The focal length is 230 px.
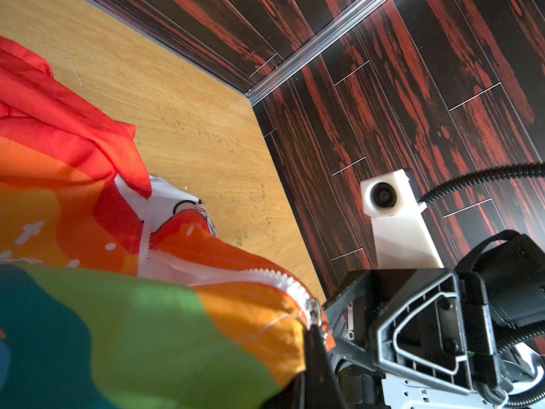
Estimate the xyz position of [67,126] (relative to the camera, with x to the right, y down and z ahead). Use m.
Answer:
(-0.182, -0.065, 0.234)

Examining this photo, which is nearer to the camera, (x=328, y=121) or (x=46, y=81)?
(x=46, y=81)

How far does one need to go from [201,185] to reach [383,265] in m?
0.36

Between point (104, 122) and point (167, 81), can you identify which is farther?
point (167, 81)

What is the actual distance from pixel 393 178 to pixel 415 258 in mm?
61

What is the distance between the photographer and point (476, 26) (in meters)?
0.49

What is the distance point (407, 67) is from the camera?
22.59 inches

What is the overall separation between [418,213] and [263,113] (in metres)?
0.73

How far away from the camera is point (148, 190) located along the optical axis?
0.983 feet

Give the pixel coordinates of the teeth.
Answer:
[275,279]

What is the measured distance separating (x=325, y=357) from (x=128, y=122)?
1.387 feet

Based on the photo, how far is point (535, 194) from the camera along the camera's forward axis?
0.45m

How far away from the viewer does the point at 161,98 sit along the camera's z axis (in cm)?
46.0

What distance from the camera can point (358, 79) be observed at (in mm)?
642

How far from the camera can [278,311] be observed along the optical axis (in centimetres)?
8.4

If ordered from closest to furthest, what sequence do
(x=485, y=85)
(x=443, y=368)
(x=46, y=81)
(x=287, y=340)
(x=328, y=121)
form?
(x=287, y=340)
(x=443, y=368)
(x=46, y=81)
(x=485, y=85)
(x=328, y=121)

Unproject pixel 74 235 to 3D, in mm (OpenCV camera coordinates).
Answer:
(-185, 28, 243)

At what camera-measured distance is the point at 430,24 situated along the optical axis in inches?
21.47
